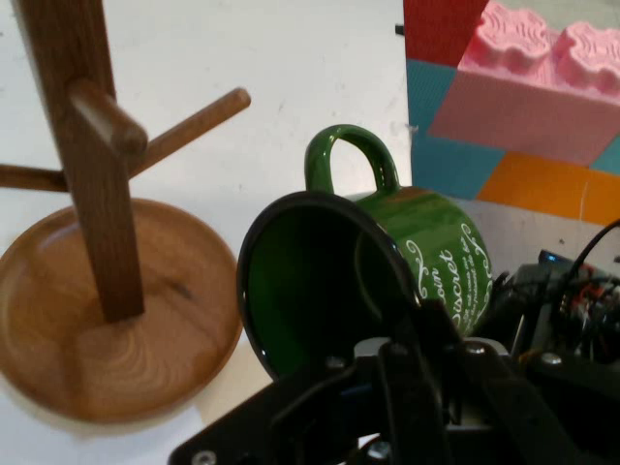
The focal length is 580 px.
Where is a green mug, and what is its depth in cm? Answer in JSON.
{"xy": [332, 265], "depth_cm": 25.3}
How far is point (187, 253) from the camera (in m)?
0.391
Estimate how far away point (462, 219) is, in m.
0.229
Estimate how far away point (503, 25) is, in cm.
99.5
